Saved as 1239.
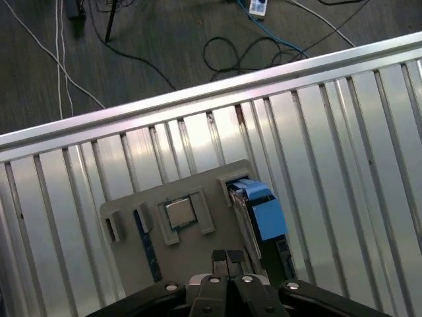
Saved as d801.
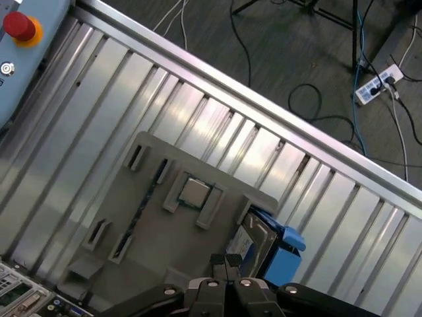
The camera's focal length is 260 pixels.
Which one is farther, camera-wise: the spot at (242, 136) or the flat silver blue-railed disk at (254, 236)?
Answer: The spot at (242, 136)
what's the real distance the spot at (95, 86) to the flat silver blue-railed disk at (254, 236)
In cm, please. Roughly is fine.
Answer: Around 28 cm
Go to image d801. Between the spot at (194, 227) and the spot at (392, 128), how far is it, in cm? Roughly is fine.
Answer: Around 127 cm
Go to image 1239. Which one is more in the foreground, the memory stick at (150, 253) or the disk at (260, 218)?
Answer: The disk
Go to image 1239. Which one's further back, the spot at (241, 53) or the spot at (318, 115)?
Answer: The spot at (241, 53)
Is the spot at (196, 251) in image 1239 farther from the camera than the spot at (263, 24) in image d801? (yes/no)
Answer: No
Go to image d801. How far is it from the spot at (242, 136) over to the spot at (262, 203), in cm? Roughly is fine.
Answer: Around 9 cm
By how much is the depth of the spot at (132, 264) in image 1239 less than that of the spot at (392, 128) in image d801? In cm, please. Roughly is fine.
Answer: 88 cm
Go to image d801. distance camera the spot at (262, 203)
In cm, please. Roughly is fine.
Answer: Around 33 cm
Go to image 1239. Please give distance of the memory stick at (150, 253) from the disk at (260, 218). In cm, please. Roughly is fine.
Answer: Around 19 cm
